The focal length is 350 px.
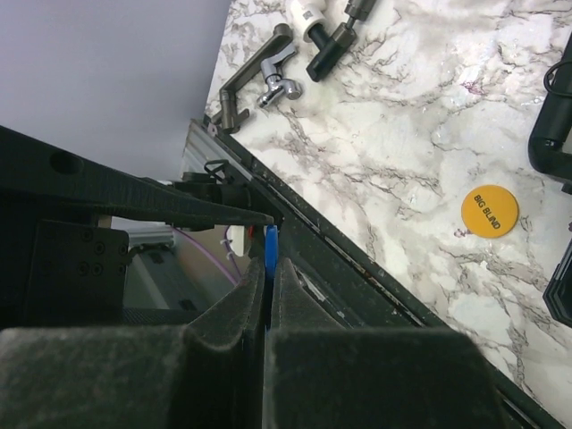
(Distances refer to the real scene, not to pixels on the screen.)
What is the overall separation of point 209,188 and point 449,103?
1.118ft

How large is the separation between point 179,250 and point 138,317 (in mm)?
718

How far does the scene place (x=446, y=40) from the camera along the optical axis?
0.342 metres

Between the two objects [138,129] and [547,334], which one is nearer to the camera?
[547,334]

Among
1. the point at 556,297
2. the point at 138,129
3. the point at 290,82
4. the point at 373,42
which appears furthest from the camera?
the point at 138,129

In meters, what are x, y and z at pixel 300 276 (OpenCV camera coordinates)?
(0.017, 0.087, 0.511)

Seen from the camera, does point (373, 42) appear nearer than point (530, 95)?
No

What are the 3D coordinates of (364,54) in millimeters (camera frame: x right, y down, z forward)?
(91, -195, 420)

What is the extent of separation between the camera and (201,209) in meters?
0.138

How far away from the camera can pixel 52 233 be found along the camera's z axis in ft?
0.458

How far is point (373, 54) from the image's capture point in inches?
16.11

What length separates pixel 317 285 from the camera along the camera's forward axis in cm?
49.0

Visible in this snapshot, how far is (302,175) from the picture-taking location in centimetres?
50.9

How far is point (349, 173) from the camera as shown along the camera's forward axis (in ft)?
1.452

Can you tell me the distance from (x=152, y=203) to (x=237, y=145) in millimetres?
548

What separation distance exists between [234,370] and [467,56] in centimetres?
37.2

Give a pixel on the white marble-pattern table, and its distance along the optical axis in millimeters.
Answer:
[420,107], 366 millimeters

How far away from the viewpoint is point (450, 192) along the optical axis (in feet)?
1.123
